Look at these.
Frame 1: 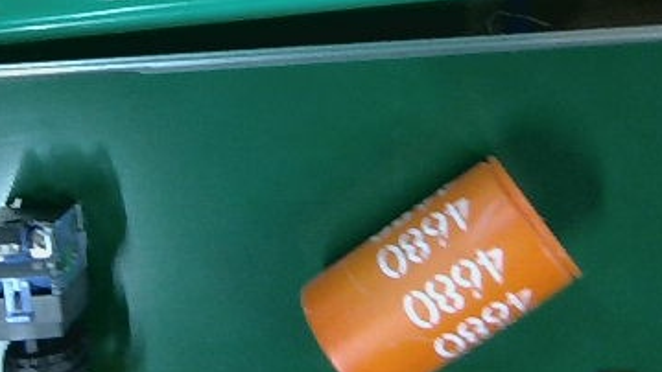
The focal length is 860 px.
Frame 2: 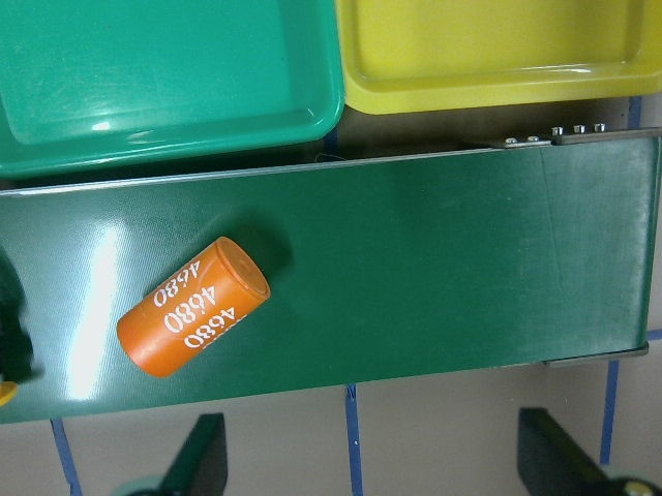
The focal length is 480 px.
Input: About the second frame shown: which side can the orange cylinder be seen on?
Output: Left
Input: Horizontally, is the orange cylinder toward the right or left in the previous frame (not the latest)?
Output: Right
